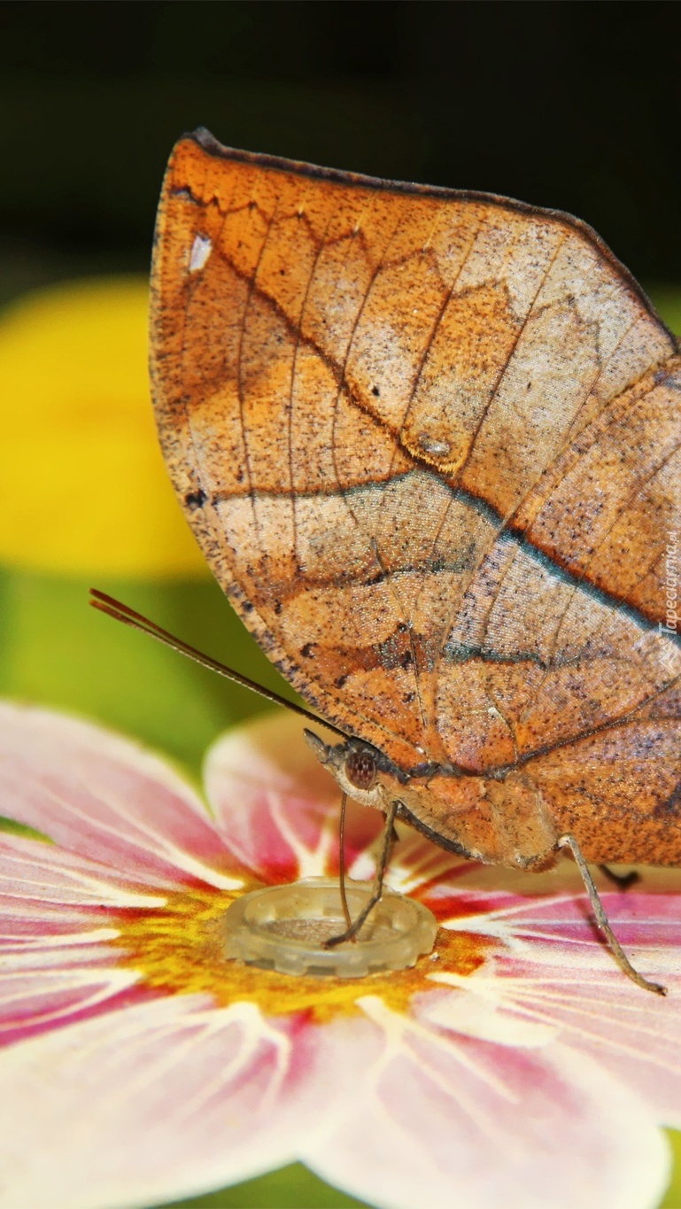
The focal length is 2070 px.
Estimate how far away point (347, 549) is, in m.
0.147
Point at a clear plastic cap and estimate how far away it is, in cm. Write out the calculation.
Location: (316, 921)
Edges: (224, 926), (435, 933)
Size in pixels = sqrt((435 - 224)^2 + (933 - 926)^2) = 211 px
Actual size: about 1.6 cm
Depth = focal length * actual size / size in pixels = 2070 * 1.6 / 211 = 15.7 cm
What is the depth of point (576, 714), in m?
0.151
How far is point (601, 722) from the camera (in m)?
0.152
